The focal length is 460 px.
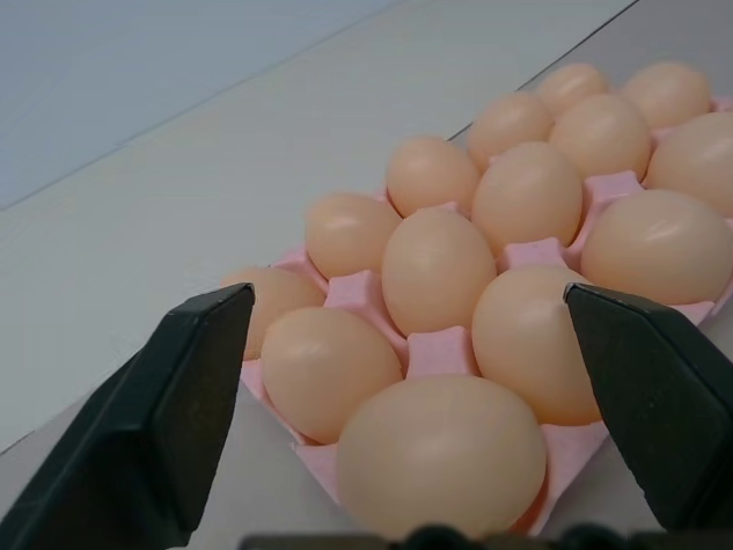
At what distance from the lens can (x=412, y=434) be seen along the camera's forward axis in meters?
0.096

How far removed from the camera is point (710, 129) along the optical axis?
15.0cm

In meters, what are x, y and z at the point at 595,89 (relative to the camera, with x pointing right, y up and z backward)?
(0.111, 0.090, -0.217)

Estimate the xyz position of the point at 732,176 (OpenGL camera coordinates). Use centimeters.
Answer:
(11.4, 3.1, -14.0)

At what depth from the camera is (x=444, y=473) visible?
0.296ft

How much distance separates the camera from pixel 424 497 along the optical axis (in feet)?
0.295

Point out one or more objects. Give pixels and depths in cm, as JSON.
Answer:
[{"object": "near-corner egg", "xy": [441, 454], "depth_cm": 9.2}]

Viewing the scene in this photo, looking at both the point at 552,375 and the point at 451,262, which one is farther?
the point at 451,262

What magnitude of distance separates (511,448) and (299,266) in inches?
4.34

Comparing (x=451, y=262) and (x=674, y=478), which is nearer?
(x=674, y=478)

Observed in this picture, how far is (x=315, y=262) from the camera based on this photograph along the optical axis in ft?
0.582

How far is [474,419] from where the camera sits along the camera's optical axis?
97 mm

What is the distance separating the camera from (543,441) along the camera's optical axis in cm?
10.1

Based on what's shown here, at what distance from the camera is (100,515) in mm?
55

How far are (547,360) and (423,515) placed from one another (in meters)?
0.046

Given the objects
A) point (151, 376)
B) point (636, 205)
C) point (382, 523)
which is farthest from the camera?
point (636, 205)

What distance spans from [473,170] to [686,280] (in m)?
0.094
